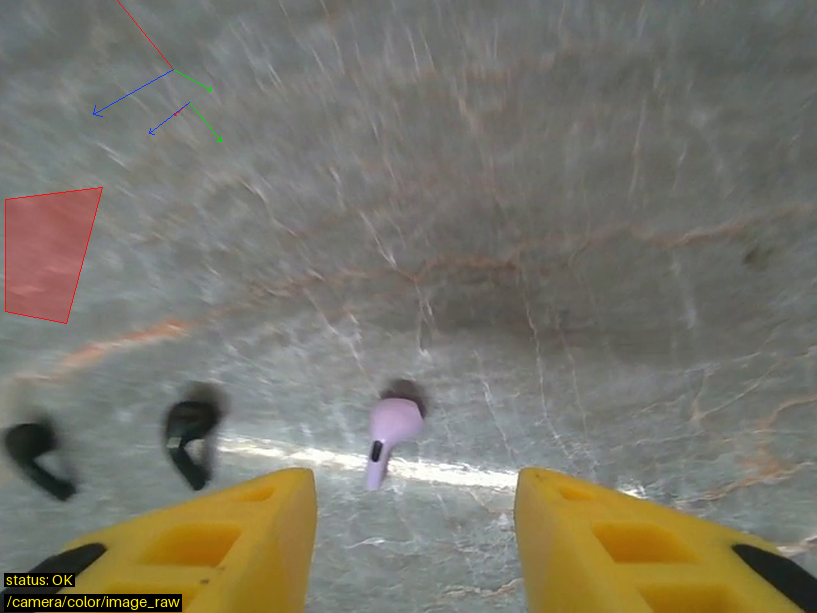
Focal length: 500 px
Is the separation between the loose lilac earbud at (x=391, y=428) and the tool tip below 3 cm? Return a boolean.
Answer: False
